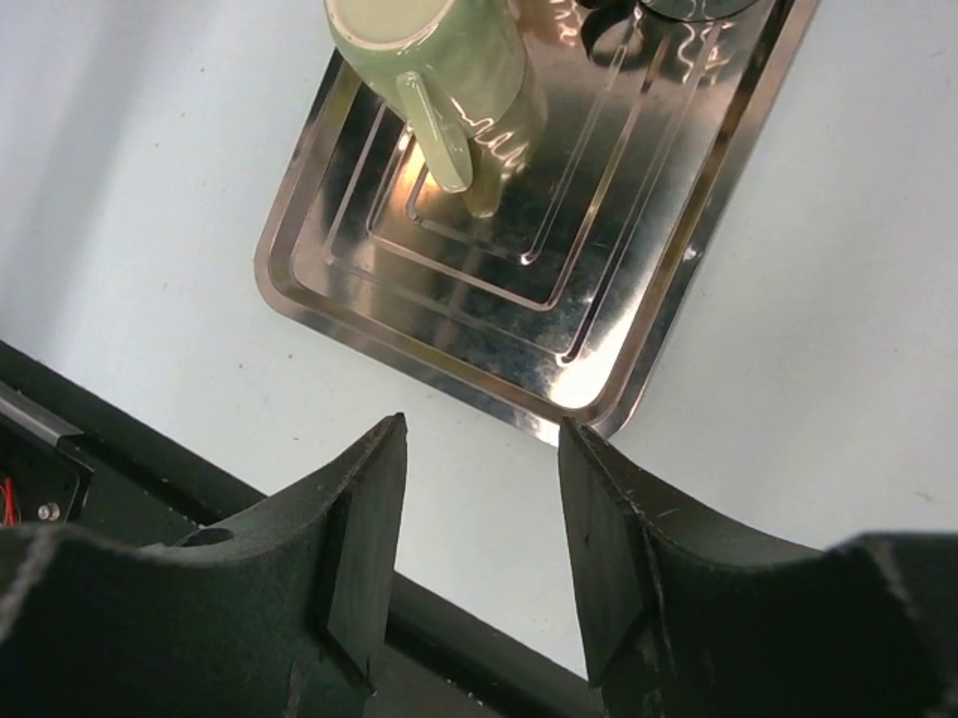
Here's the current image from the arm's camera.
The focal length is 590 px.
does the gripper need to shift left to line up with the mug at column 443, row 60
yes
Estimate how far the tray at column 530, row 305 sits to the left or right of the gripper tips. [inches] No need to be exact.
1 right
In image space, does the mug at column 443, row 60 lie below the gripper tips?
no
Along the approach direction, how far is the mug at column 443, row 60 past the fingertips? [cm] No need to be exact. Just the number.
20
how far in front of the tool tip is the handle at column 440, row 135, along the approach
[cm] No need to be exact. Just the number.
19
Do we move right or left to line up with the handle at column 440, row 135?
left
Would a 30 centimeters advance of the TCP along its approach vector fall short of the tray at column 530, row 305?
no
